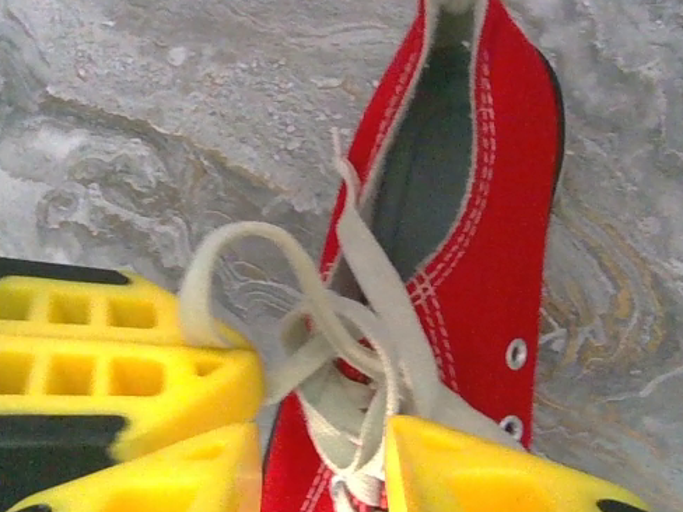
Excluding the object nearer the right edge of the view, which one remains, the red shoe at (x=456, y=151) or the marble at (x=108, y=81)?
the marble
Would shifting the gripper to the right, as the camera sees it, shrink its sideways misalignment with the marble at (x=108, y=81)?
no
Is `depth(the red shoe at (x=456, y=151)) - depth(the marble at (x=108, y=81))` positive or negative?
negative
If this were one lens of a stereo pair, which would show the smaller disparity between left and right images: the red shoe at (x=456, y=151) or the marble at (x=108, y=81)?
the marble
